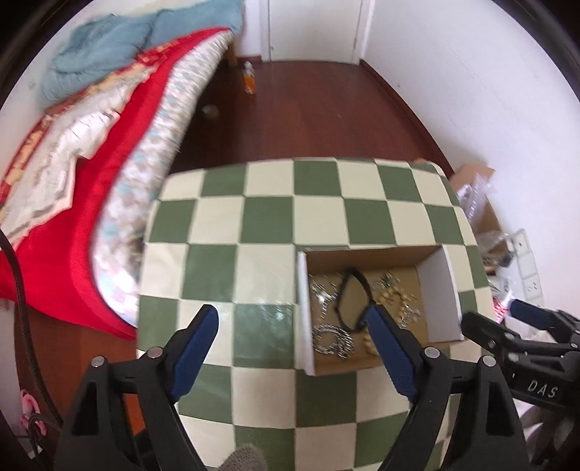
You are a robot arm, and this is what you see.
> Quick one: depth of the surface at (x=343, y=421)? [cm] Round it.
20
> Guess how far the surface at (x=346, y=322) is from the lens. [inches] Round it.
10
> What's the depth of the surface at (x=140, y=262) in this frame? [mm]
293
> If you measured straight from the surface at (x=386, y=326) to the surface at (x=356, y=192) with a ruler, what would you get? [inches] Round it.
11
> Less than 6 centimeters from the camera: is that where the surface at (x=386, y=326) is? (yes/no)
No
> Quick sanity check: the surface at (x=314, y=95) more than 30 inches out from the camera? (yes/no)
Yes
